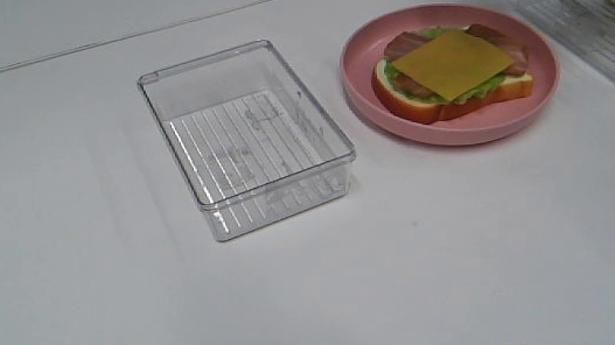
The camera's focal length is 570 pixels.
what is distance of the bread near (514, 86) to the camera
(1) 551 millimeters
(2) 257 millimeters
1
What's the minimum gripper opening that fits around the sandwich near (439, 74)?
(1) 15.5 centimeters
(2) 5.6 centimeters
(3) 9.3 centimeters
1
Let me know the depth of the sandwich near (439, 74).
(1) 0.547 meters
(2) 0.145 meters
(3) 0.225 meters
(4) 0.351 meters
1
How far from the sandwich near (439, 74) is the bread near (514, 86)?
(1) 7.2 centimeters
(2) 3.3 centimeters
1
